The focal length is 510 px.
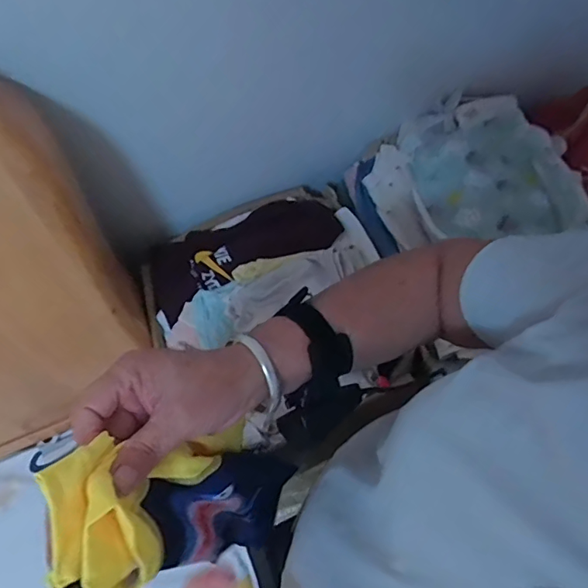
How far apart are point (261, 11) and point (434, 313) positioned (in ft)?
2.179

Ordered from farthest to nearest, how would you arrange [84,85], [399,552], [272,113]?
[84,85] > [272,113] > [399,552]

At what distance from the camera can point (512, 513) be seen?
23.9cm

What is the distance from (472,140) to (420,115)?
0.124 metres

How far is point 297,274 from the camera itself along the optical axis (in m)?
0.733

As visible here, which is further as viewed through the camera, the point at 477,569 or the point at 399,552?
the point at 399,552

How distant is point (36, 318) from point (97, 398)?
1.164ft

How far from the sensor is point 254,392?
0.342 meters

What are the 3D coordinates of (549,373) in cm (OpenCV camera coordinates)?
(13.5, 4.2, 27.0)

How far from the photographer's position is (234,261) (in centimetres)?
78.4

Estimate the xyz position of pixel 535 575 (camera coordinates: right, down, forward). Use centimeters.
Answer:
(10.3, 12.0, 21.8)

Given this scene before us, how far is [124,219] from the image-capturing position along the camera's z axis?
29.51 inches

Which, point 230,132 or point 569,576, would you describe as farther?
point 230,132

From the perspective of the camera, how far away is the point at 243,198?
4.720 feet

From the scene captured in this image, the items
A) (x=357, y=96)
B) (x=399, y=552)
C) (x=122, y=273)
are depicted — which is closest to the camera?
(x=399, y=552)

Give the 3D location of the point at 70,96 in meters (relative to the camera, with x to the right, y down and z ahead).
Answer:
(-0.598, -0.529, 1.367)

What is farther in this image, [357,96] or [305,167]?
[305,167]

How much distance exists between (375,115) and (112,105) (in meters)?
0.813

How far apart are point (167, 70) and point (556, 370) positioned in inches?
44.37

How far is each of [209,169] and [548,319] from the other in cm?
122.4

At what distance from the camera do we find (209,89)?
1.131 meters

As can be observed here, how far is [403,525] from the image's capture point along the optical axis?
0.293 metres

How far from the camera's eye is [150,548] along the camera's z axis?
0.273 metres
